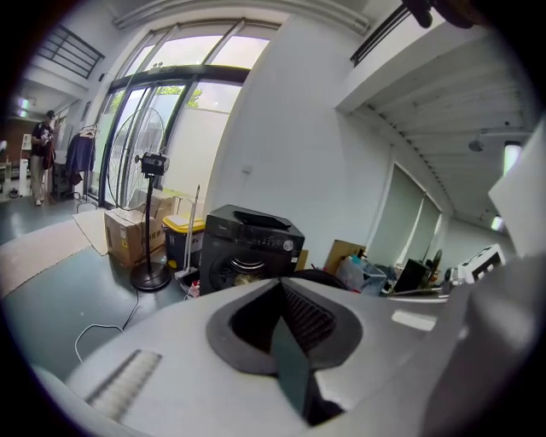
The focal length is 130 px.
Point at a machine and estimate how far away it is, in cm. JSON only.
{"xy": [247, 246], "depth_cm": 70.1}
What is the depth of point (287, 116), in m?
1.24
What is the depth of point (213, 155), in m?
1.49
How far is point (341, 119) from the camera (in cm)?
131.4
